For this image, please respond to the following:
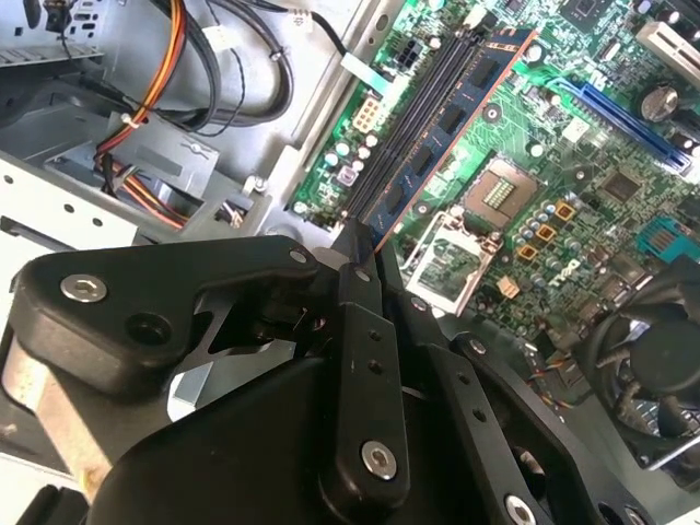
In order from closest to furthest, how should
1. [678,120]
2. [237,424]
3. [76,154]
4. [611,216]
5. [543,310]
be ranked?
[237,424] → [76,154] → [678,120] → [611,216] → [543,310]

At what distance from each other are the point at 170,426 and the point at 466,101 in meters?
0.129

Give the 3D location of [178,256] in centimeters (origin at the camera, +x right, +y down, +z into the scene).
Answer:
(-3.4, -0.1, 8.7)

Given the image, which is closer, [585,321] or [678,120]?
[678,120]

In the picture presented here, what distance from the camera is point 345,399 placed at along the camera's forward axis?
0.070 metres

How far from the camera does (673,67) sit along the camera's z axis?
0.247 metres

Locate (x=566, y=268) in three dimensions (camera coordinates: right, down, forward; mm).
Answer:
(161, 5, 320)

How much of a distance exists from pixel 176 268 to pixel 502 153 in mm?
246

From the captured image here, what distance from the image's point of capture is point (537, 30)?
0.787 feet

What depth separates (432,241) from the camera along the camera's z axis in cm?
30.1

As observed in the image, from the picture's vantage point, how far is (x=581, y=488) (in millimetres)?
79

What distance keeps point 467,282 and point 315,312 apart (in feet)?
0.738

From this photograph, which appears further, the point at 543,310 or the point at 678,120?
the point at 543,310

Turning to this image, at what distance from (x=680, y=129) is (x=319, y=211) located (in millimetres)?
234

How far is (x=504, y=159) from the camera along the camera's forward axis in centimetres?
27.9

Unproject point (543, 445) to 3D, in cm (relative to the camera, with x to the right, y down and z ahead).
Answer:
(4.1, 3.9, 9.1)

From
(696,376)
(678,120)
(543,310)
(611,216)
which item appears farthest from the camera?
(543,310)

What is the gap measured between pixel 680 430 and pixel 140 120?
32.0 cm

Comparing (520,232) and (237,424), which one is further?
(520,232)

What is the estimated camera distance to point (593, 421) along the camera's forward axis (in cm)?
28.4

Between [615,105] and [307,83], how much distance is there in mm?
187

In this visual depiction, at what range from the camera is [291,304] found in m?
0.110

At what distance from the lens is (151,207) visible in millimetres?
285
